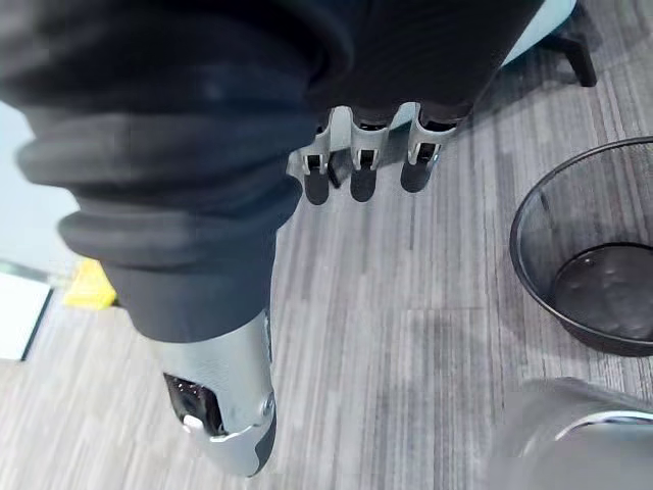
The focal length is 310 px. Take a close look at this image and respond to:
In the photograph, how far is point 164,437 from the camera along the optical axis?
1.055m

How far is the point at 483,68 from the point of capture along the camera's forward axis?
0.204 ft

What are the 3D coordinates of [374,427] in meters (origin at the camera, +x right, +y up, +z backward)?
(0.114, -0.346, -0.625)

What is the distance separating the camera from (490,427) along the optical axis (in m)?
0.511

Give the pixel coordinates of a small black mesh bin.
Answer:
(597,265)

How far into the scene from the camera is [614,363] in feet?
1.454

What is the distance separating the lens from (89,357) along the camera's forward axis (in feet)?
5.597

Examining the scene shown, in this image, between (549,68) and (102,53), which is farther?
(549,68)

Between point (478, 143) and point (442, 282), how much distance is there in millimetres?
331

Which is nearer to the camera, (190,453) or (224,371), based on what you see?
(224,371)

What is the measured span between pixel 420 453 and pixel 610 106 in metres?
0.722

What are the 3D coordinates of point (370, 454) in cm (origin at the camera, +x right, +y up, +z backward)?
(10.4, -39.4, -61.2)

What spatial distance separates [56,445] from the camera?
163.7cm

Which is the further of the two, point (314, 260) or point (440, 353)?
point (314, 260)

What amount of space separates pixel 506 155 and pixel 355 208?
36.9cm

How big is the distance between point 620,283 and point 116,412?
173.3cm

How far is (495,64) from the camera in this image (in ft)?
0.210

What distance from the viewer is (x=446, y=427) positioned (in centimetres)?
55.1
